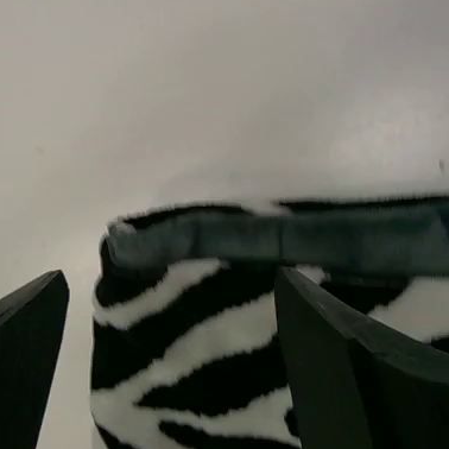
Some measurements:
Query: how far from the zebra pouch at (196, 336) are the gripper tips right now
A) 202 mm
B) 101 mm
Result: B)
